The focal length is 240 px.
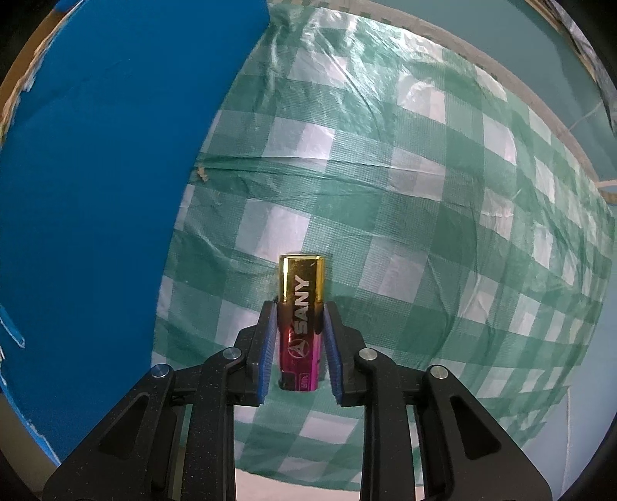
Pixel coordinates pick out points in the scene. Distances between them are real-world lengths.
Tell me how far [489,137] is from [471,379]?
17.7 cm

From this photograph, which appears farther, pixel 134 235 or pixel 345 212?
pixel 345 212

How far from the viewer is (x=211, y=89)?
4.12 inches

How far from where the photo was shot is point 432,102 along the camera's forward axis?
114 millimetres

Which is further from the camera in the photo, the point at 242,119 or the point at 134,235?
the point at 242,119

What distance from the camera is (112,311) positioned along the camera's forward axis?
8.4cm

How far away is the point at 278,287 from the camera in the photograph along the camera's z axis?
0.384ft

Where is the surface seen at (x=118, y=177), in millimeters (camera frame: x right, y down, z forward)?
(-67, -27, 67)

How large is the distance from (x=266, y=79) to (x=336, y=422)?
0.23 metres

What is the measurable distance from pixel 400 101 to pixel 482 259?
112 millimetres

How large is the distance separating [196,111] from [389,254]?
130 mm

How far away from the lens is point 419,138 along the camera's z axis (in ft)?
0.39

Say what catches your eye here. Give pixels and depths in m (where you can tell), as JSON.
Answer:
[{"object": "cardboard box", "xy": [96, 174]}, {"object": "gold-to-pink lighter", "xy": [302, 308], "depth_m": 0.116}, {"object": "green checked tablecloth", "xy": [405, 193], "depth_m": 0.120}]

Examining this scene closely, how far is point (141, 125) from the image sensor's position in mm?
69

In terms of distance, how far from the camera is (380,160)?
120mm

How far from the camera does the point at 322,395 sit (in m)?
0.13

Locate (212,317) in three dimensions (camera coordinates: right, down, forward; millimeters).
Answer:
(-51, 40, 131)
